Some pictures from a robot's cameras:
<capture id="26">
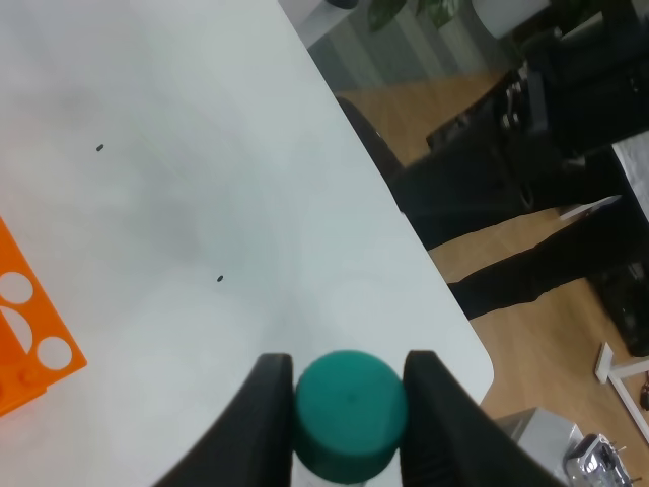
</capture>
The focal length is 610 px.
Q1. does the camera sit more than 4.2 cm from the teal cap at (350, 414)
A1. yes

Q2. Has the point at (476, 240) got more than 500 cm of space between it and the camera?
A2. no

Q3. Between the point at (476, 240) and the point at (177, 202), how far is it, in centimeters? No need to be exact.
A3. Measured point to point, the point at (177, 202) and the point at (476, 240) are 210 cm apart.

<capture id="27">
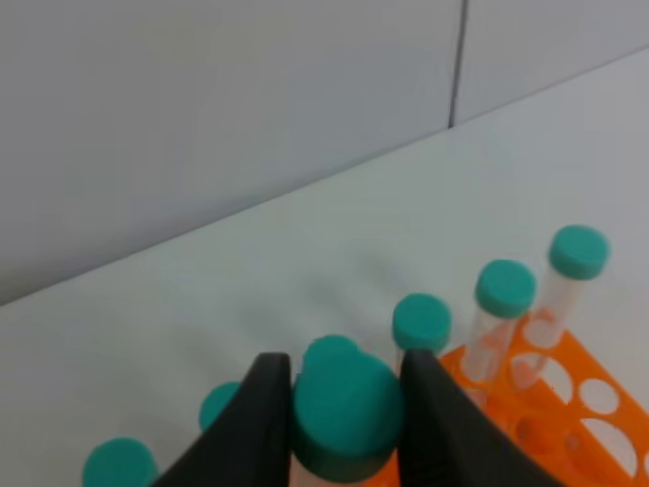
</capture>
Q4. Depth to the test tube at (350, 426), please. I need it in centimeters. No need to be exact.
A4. The estimated depth of the test tube at (350, 426) from the camera is 10 cm.

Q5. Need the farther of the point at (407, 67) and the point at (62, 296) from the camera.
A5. Of the point at (407, 67) and the point at (62, 296), the more remote from the camera is the point at (407, 67).

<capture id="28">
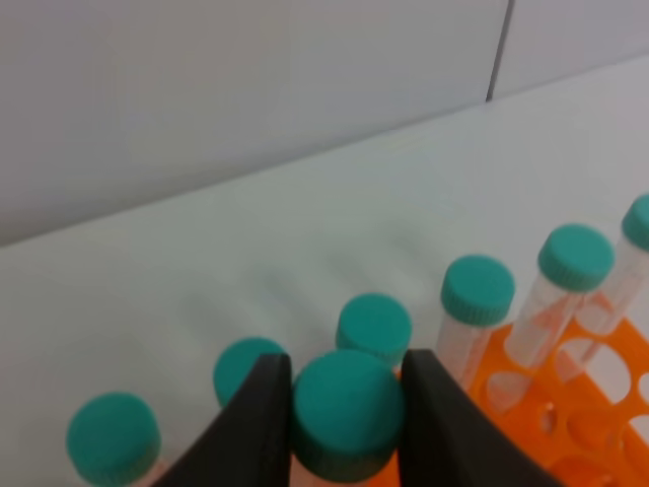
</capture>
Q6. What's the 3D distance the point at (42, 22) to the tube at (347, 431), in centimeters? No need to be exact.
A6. The point at (42, 22) and the tube at (347, 431) sit about 25 cm from each other.

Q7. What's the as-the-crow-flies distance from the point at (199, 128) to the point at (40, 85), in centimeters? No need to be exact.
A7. As the crow flies, the point at (199, 128) to the point at (40, 85) is 9 cm.

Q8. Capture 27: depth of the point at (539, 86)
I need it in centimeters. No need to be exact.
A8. The depth of the point at (539, 86) is 52 cm.

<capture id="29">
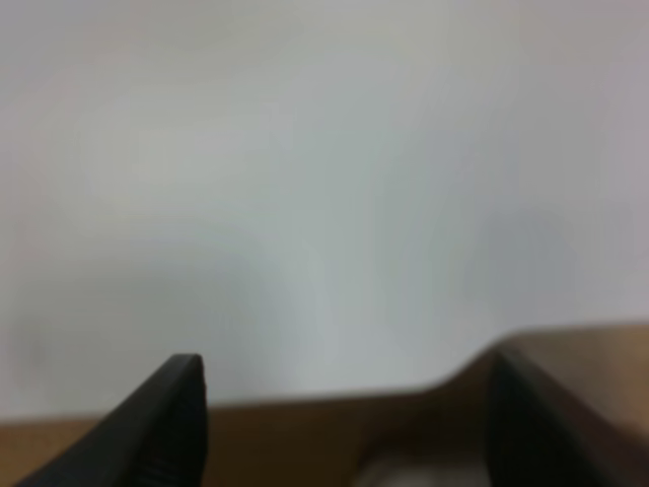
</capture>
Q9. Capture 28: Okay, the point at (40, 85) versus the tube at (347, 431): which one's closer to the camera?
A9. Depth-wise, of the point at (40, 85) and the tube at (347, 431), the nearer is the tube at (347, 431).

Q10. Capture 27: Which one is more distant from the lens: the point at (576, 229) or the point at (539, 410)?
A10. When the point at (576, 229) and the point at (539, 410) are compared by camera distance, the farther is the point at (539, 410).

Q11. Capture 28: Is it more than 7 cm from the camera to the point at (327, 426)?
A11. yes

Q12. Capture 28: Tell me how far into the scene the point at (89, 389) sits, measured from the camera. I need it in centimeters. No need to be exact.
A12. From the lens, the point at (89, 389) is about 28 cm away.

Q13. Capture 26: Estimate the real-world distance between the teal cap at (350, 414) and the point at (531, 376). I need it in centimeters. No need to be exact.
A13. The Euclidean distance from the teal cap at (350, 414) to the point at (531, 376) measures 229 cm.

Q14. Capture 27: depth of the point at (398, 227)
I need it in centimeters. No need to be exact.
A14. The distance from the camera to the point at (398, 227) is 40 cm.

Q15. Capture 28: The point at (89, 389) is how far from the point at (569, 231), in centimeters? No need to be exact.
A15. From the point at (569, 231) to the point at (89, 389) it is 22 cm.

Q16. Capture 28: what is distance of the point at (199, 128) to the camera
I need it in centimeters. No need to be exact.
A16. The distance between the lens and the point at (199, 128) is 36 cm.

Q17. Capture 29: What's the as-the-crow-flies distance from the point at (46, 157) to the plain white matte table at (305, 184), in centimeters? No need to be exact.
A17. distance from the point at (46, 157) to the plain white matte table at (305, 184) is roughly 12 cm

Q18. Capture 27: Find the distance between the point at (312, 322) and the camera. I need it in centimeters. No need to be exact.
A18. The camera's distance to the point at (312, 322) comes out to 36 cm.

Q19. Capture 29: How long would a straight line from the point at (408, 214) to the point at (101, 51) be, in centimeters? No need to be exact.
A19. Measured point to point, the point at (408, 214) and the point at (101, 51) are 17 cm apart.

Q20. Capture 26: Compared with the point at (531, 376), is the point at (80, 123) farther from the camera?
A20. no

